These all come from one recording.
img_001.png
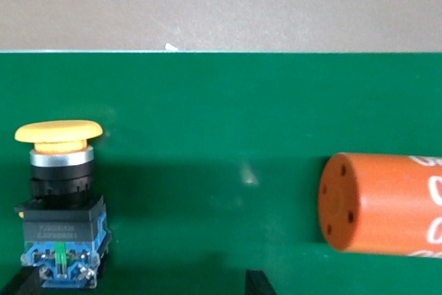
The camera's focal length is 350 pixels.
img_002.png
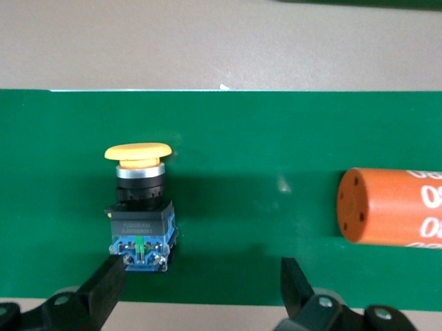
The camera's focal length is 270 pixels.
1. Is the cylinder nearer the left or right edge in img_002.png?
right
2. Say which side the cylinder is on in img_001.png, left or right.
right
